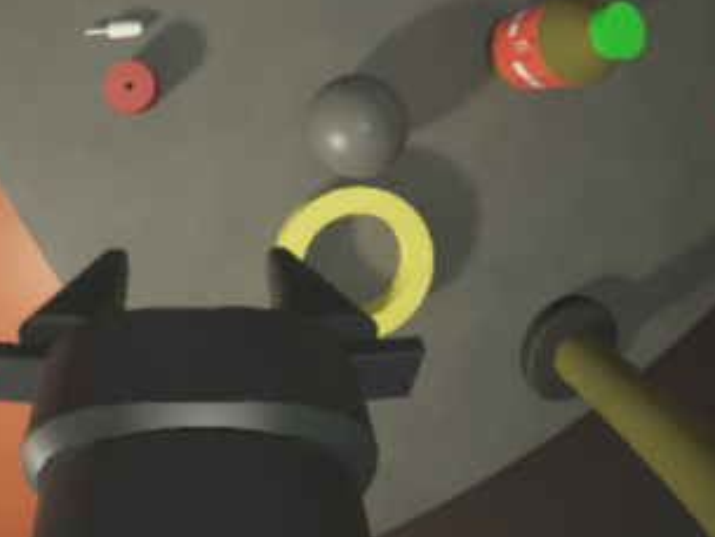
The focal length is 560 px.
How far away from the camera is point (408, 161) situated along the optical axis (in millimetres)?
398

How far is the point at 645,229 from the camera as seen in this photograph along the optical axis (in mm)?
454

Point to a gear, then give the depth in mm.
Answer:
(123, 90), 326 mm

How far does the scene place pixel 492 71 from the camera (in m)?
0.390

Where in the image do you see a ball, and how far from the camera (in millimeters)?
(358,126), 319 millimeters

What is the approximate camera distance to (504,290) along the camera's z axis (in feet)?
1.445

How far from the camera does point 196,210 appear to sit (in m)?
0.380

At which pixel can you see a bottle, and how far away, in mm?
(563,43), 292 mm

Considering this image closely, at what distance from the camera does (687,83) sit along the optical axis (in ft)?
1.407

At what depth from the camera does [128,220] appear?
37.2cm

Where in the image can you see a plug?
[118,29]
